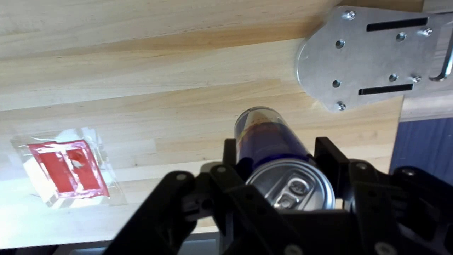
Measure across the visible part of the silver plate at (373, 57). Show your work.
Physical size ≈ 24.3 cm
Edge pixels: (297, 55), (430, 65)
Apparent size = sqrt((430 - 297)^2 + (65 - 55)^2) = 133 px
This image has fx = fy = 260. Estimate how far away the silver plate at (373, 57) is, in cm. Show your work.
Distance from the camera = focal length * physical size / apparent size = 260 * 24.3 / 133 = 47.5 cm
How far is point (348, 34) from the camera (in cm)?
43.8
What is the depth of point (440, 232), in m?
0.099
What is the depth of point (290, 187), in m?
0.136
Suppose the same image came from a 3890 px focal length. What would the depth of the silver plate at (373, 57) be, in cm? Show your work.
Distance from the camera = focal length * physical size / apparent size = 3890 * 24.3 / 133 = 710.7 cm
